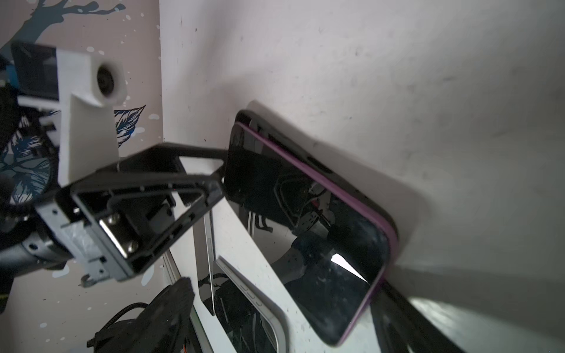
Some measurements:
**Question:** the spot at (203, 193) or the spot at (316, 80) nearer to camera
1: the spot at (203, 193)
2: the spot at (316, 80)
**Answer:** 2

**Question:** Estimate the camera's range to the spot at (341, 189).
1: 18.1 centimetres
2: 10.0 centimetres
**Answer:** 2

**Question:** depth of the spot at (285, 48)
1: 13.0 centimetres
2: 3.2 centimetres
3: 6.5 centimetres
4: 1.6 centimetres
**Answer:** 1

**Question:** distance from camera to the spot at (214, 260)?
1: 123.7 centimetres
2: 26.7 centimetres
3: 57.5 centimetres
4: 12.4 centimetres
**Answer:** 2

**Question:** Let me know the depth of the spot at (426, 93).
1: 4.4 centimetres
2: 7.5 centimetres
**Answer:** 2

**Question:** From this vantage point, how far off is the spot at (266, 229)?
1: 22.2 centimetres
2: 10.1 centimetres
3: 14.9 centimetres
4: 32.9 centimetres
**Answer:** 3

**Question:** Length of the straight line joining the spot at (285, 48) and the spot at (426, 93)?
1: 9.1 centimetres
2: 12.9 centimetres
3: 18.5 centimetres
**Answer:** 1

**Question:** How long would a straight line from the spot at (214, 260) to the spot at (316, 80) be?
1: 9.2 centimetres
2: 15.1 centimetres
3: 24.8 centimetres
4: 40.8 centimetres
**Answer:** 3

